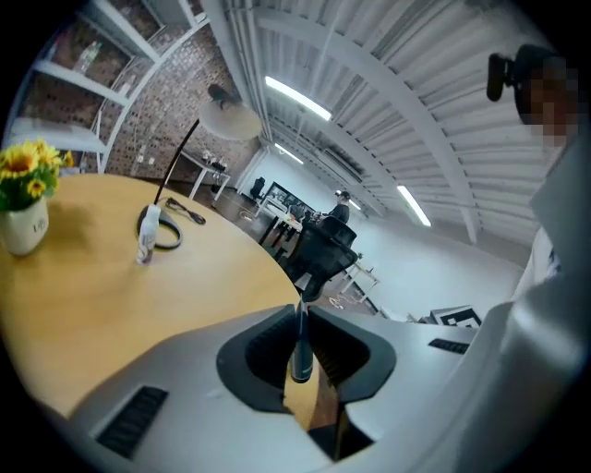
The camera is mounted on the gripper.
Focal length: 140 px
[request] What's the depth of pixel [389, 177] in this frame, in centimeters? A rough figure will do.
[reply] 288
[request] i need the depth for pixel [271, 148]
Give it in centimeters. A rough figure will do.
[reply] 465
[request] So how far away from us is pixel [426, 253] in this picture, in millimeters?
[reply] 2837
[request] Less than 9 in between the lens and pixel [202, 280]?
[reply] No
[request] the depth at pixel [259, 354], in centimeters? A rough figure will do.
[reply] 6
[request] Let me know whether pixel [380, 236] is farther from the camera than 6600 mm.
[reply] No
